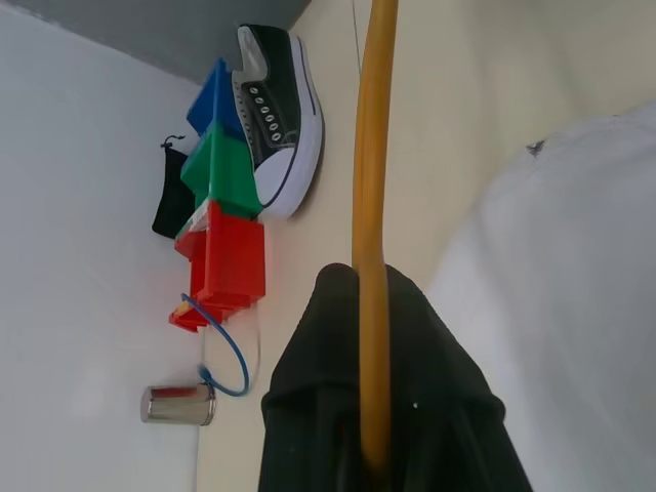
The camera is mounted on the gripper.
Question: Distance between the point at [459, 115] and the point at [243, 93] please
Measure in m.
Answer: 0.283 m

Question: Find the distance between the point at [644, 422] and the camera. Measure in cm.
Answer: 15.6 cm

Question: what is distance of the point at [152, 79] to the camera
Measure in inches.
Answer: 27.8 in

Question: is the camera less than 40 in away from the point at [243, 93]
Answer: Yep

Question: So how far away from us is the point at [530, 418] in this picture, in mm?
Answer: 190 mm

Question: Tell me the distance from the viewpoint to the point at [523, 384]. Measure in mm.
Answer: 194 mm

